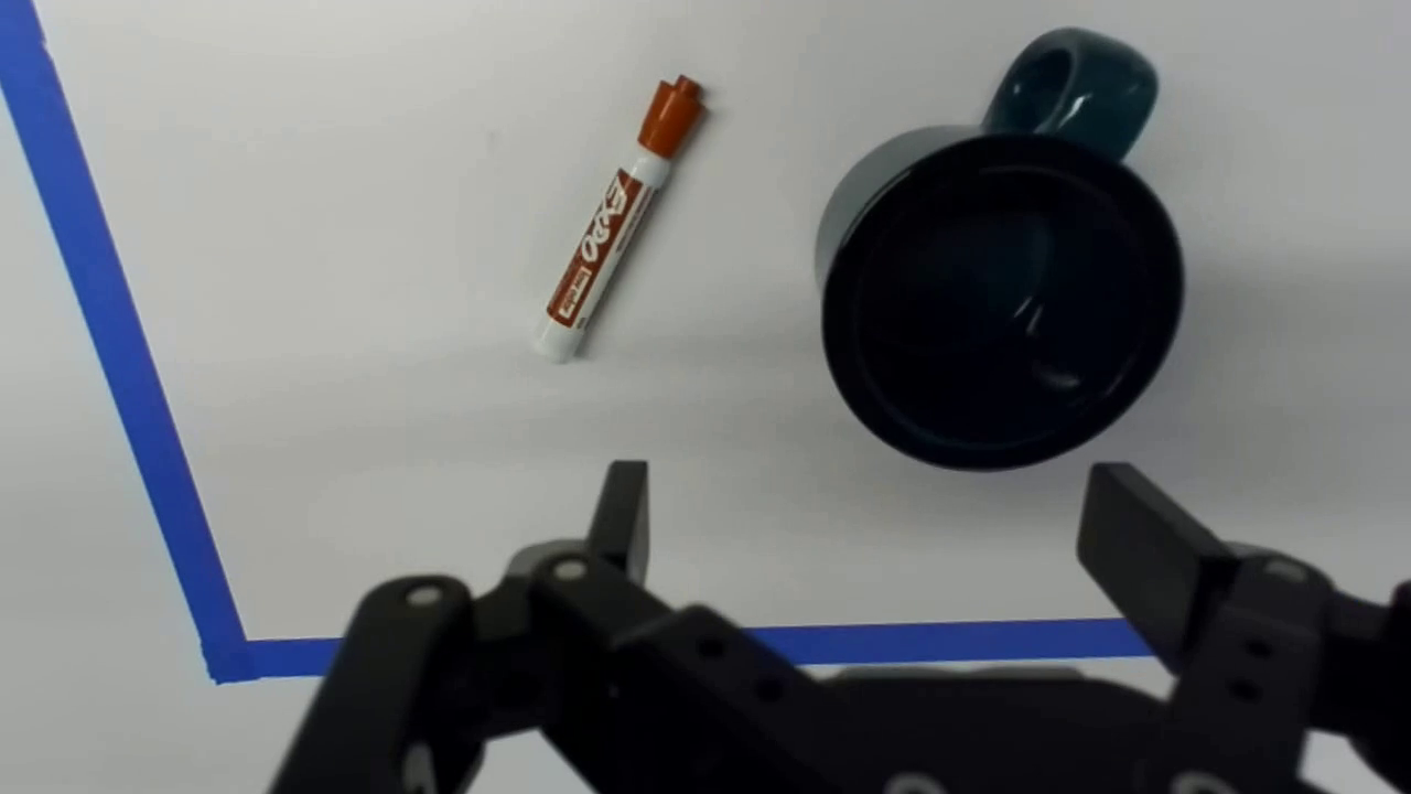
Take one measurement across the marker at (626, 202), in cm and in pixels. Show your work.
Physical size: about 12.5 cm
Endpoints: (547, 357), (690, 79)
Apparent size = sqrt((690 - 547)^2 + (357 - 79)^2) = 313 px
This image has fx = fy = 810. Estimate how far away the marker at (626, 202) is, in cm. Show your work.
Depth = focal length * physical size / apparent size = 810 * 12.5 / 313 = 32.3 cm
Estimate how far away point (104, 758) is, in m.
0.448
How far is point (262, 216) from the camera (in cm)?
32.7
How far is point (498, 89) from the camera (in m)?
0.305
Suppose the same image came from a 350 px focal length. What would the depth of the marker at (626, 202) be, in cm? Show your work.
Depth = focal length * physical size / apparent size = 350 * 12.5 / 313 = 14.0 cm
